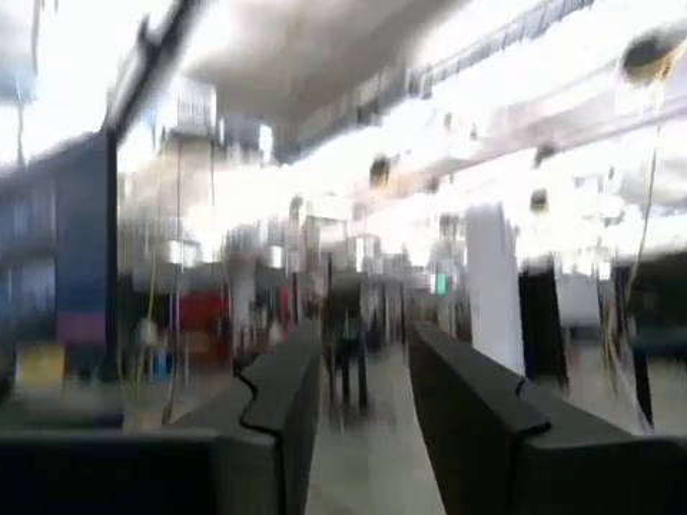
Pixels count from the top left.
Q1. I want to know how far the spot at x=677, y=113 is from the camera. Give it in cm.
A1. 391.6

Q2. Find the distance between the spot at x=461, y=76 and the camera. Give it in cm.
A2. 339.1

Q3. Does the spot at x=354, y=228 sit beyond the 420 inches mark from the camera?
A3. Nope

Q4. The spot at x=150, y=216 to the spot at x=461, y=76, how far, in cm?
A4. 311.1

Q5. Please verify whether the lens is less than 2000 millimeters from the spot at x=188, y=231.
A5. Nope

